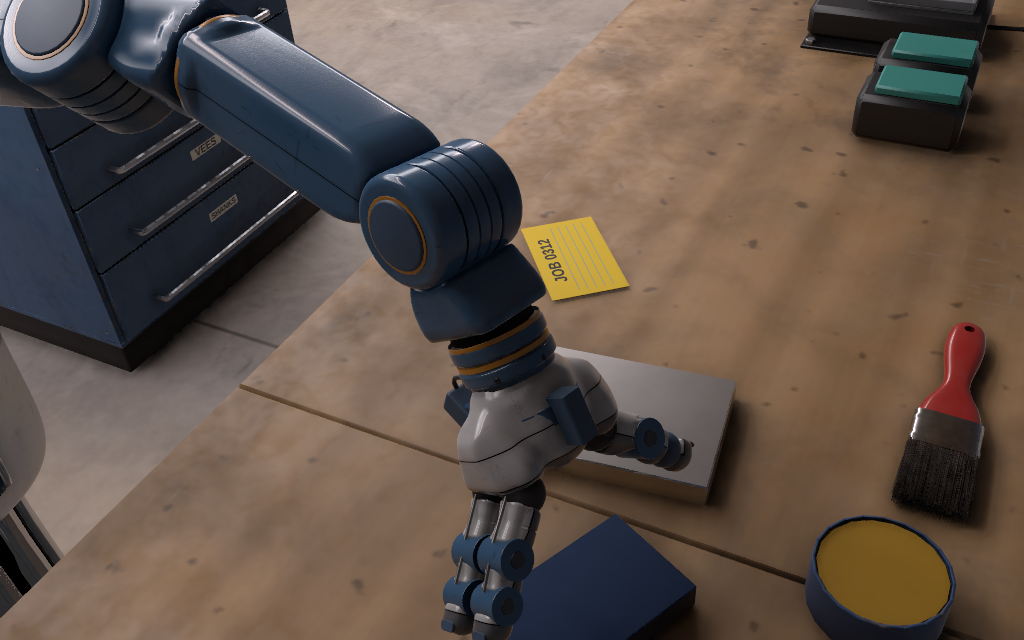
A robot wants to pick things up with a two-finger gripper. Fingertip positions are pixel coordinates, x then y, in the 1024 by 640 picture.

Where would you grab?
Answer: [[906, 401], [994, 424]]

